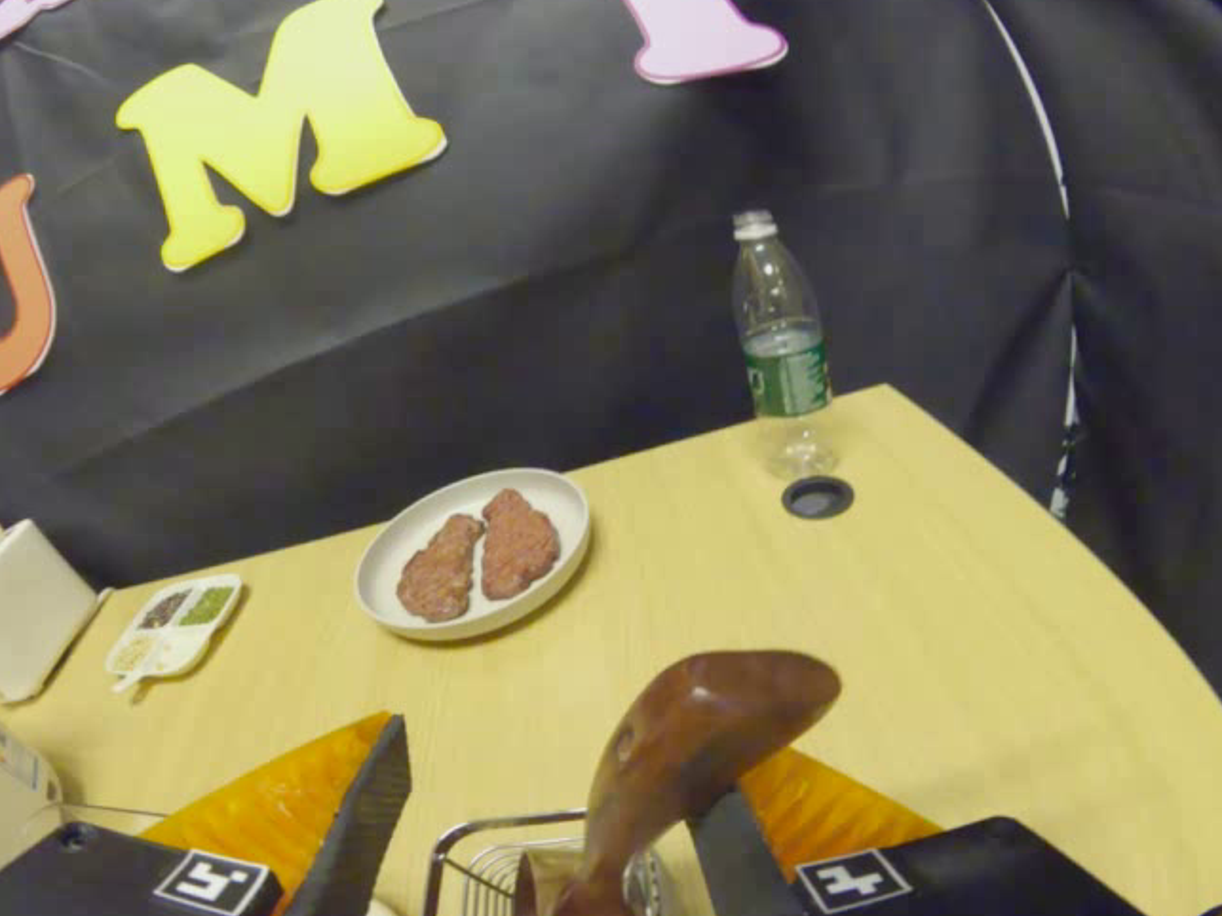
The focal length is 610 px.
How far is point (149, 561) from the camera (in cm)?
72.5
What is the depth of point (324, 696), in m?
0.39
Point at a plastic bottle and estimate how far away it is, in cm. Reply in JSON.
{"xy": [778, 314], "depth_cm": 36.5}
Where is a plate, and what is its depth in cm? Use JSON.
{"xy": [540, 485], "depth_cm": 51.0}
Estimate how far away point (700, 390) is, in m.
0.63
